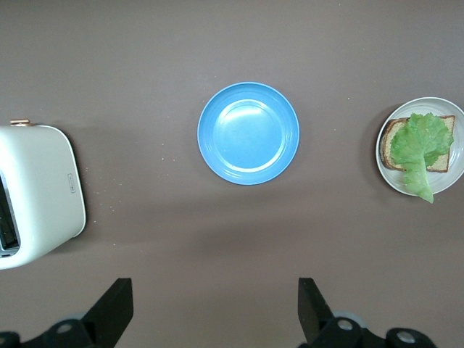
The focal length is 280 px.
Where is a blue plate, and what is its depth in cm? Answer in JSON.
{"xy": [248, 133], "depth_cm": 56.4}
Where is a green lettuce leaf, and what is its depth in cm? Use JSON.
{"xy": [418, 146], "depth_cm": 52.8}
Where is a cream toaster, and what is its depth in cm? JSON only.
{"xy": [35, 193], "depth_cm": 43.8}
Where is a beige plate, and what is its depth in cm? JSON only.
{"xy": [393, 179], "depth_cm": 57.9}
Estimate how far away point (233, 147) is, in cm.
56.8
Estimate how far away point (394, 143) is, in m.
0.552
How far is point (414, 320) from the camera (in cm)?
63.9
